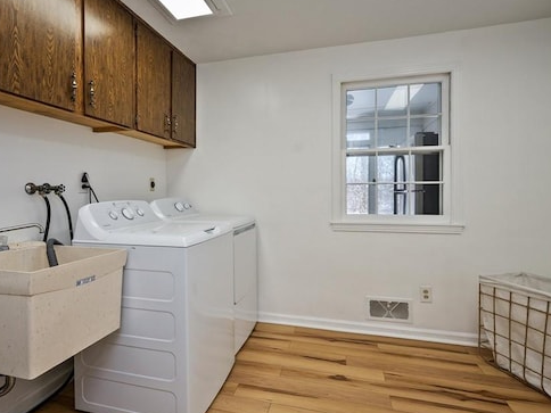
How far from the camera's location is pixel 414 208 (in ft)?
8.53

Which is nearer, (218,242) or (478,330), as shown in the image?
(218,242)

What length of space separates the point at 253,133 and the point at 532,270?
2284mm

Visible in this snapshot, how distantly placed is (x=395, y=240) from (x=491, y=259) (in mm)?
645

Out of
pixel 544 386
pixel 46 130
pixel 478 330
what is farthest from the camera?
pixel 478 330

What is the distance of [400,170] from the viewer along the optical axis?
2607 millimetres

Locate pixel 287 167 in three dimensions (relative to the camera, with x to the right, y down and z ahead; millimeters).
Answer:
(87, -330, 2642)

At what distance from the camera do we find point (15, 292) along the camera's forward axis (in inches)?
37.2

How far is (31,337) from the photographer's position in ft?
3.13

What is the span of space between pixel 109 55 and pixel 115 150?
0.72 metres

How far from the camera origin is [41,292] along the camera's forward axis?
38.2 inches

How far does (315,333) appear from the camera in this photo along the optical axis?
255 cm

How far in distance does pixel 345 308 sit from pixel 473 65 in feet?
6.74

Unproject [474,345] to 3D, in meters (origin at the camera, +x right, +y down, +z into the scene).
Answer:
(1.42, 1.00, 2.45)

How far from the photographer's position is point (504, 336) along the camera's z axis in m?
2.10

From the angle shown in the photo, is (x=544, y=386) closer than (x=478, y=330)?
Yes

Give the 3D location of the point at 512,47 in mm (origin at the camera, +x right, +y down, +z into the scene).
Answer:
(1642, -1120, 2326)

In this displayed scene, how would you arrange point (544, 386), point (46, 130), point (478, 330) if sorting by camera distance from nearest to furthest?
point (46, 130)
point (544, 386)
point (478, 330)

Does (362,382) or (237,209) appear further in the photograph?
(237,209)

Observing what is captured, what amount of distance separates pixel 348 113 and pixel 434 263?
1.35 m

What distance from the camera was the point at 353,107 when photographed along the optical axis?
265 centimetres

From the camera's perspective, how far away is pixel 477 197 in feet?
7.95

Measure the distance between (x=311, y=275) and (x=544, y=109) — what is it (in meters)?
2.02
